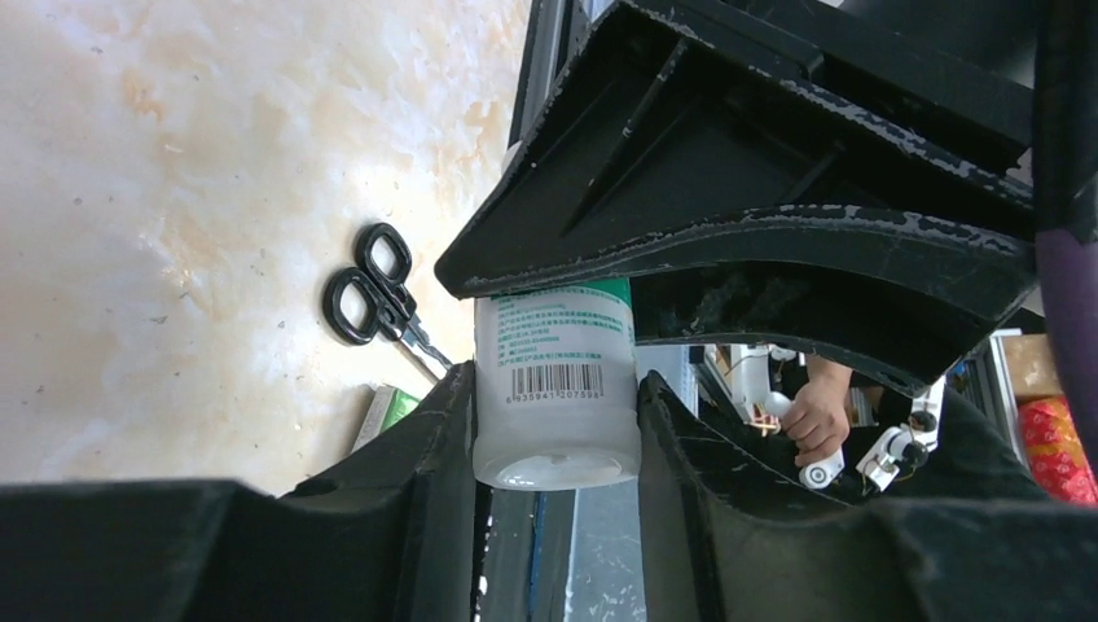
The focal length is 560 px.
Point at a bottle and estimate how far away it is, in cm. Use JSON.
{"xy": [558, 433], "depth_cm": 11.4}
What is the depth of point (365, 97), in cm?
27.6
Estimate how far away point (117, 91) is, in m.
0.173
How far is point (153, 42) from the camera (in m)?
0.184
